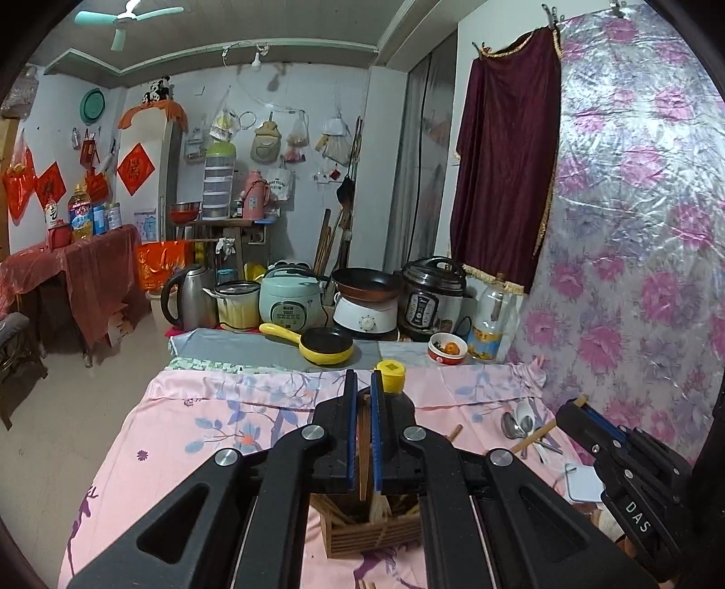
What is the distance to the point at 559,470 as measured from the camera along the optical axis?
15.82 inches

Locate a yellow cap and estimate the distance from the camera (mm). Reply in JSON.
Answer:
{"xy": [391, 373], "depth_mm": 283}

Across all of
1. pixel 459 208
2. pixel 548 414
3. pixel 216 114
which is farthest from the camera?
pixel 216 114

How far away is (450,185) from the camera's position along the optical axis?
1.189 meters

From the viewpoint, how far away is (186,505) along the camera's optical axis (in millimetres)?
46

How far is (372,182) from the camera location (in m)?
2.085

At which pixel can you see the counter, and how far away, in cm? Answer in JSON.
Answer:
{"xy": [190, 435], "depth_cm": 42.0}

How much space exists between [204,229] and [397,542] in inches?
87.03

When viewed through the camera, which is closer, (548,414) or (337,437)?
(337,437)

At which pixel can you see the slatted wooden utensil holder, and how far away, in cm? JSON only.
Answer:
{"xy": [373, 534], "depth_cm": 25.7}

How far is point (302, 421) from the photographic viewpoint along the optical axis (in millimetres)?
523

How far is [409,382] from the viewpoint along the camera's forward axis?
26.71 inches

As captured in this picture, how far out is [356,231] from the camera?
2.231 m

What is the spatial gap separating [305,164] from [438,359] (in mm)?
2023

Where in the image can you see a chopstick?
[363, 453]

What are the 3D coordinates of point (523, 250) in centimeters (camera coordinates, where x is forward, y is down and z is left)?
(65.9, -15.8, -43.3)

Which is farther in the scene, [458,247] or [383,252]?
[383,252]

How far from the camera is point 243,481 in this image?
61mm

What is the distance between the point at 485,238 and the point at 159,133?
2377mm

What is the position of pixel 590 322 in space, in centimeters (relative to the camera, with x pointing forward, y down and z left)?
(49.3, 3.3, -53.1)

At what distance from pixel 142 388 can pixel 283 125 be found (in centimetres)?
218.9
